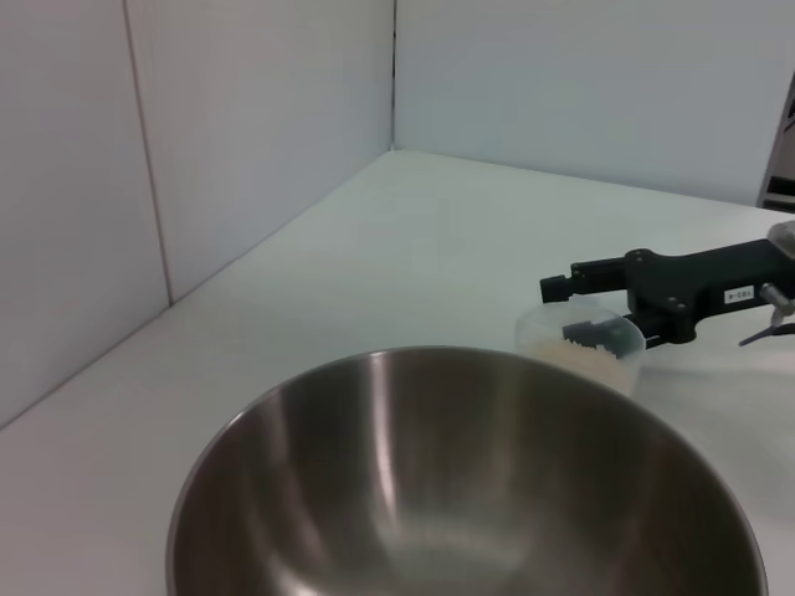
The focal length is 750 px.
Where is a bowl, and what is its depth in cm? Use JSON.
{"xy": [473, 483], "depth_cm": 39.6}
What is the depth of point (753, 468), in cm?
44.4
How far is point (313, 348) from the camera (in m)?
0.540
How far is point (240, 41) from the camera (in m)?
0.576
